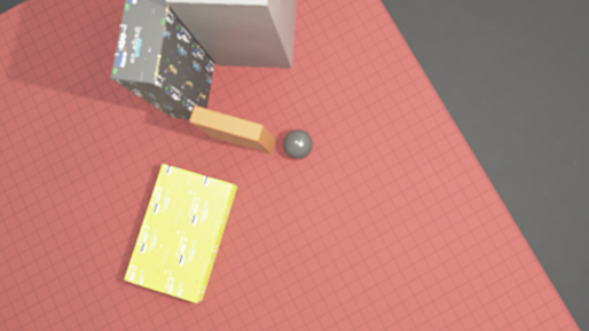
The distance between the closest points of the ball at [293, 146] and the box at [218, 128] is 0.5 inches.
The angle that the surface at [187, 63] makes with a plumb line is 0 degrees.
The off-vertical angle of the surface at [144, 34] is 90 degrees.
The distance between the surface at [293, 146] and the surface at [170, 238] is 8.0 inches.
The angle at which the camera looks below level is 82 degrees.
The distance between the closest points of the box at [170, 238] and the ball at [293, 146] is 3.2 inches.
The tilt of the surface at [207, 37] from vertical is 0 degrees.
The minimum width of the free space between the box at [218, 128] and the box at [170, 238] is 2.2 inches.
